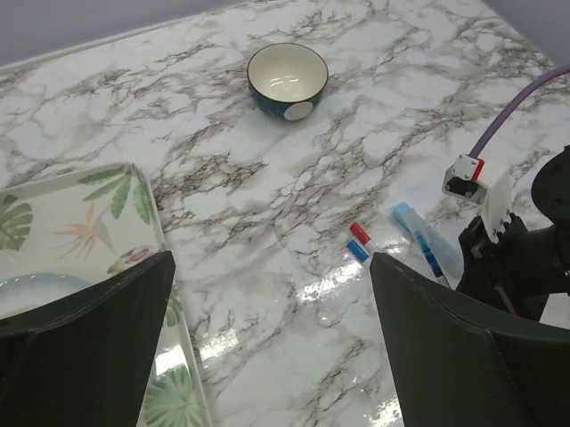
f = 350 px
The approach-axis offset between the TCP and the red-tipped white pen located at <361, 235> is 7.4 inches.
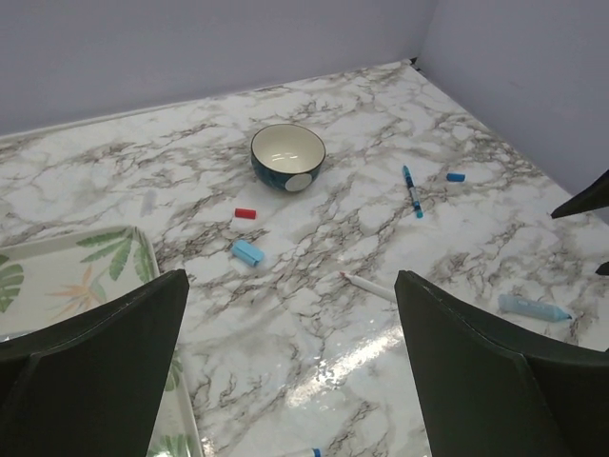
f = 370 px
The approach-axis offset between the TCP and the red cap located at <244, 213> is 11.5 inches.
